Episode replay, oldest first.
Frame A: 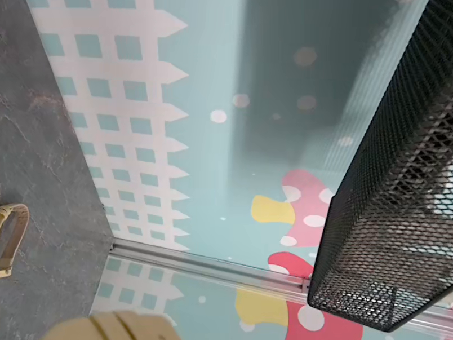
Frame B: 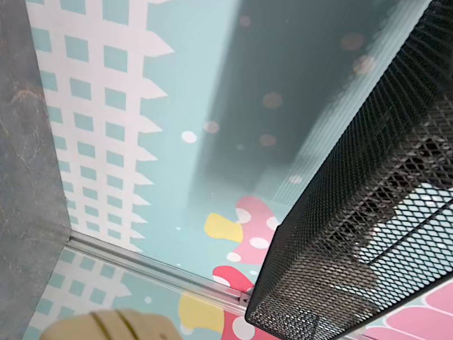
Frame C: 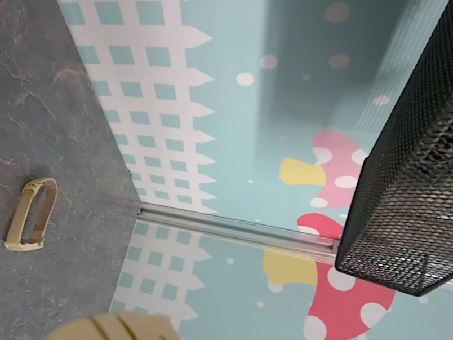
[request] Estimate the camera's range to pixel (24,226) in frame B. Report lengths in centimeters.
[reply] 49.5
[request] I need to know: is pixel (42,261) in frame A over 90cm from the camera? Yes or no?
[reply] No.
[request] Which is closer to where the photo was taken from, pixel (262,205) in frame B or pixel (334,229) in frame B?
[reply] pixel (334,229) in frame B
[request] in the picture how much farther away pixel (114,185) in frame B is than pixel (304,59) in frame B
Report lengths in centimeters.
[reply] 21.1
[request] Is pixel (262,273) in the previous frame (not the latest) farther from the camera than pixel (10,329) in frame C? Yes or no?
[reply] Yes.
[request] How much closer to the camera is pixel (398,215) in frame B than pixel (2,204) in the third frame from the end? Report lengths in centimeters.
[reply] 8.8
